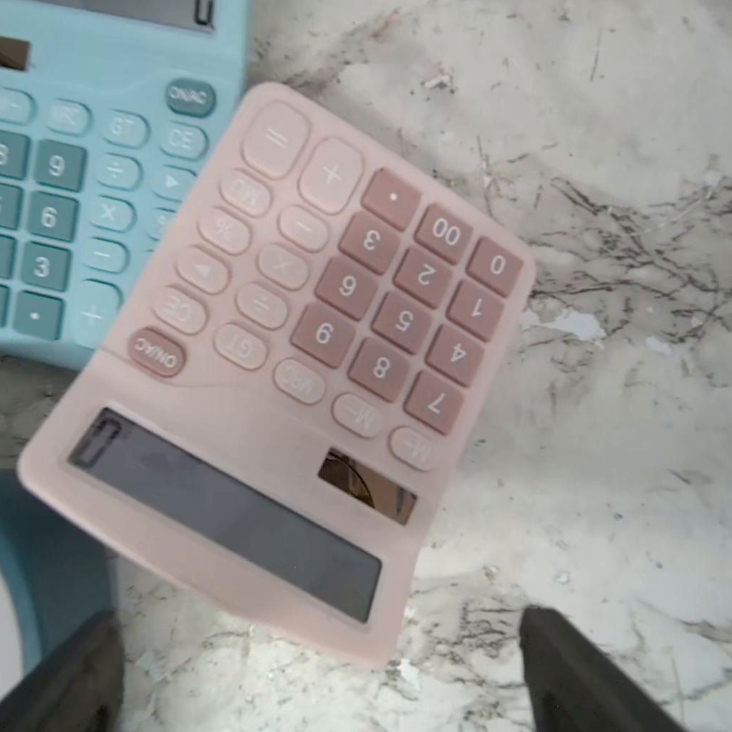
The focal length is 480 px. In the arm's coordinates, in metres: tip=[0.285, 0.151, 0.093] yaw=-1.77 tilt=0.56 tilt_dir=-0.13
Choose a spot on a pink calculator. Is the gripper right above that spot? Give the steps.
Pink calculator: at (256, 432)
Spot straight below the gripper: (318, 580)
Offset right in the image ≈ -0.019 m
Offset up in the image ≈ 0.037 m
Image right, in the arm's axes = (cos(yaw), sin(yaw)) = (cos(-1.77), sin(-1.77)) = (-0.198, -0.980)
Image up, in the arm's axes = (-sin(yaw), cos(yaw)) = (0.980, -0.198)
Move = offset right · image right + offset up · image up = -0.019 · (-0.198, -0.980) + 0.037 · (0.980, -0.198) = (0.040, 0.011) m
Goal = tip + move = (0.285, 0.151) + (0.040, 0.011) = (0.325, 0.162) m
Distance to move = √(0.040² + 0.011²) = 0.041 m
Lined up (within 0.02 m)? 0.041 ≥ 0.02, so no
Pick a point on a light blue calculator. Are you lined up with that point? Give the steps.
Light blue calculator: at (84, 51)
Spot straight below the gripper: (318, 580)
Offset right in the image ≈ -0.083 m
Offset up in the image ≈ 0.158 m
Image right, in the arm's axes = (cos(yaw), sin(yaw)) = (cos(-1.77), sin(-1.77)) = (-0.198, -0.980)
Image up, in the arm's axes = (-sin(yaw), cos(yaw)) = (0.980, -0.198)
Move = offset right · image right + offset up · image up = -0.083 · (-0.198, -0.980) + 0.158 · (0.980, -0.198) = (0.171, 0.050) m
Goal = tip + move = (0.285, 0.151) + (0.171, 0.050) = (0.456, 0.201) m
Distance to move = √(0.171² + 0.050²) = 0.178 m
Lined up (within 0.02 m)? 0.178 ≥ 0.02, so no
